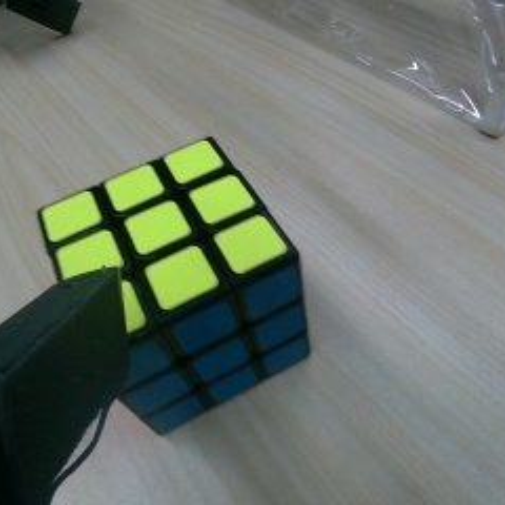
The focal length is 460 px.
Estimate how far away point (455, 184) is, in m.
0.200
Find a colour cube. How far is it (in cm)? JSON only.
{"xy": [173, 224], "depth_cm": 12.0}
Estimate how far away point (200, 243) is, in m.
0.118
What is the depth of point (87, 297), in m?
0.073
